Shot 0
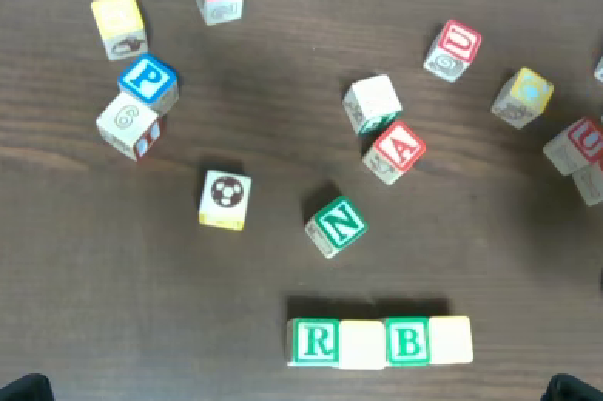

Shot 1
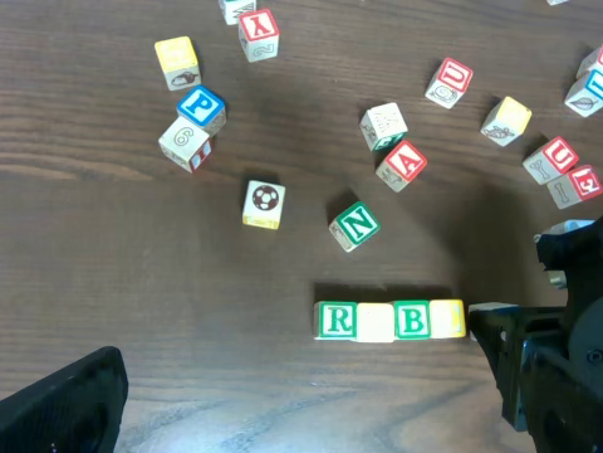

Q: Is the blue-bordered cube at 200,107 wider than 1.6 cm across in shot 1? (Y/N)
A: Y.
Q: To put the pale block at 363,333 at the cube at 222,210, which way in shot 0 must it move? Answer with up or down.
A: Up.
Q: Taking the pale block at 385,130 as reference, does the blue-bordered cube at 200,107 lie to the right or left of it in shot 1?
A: Left.
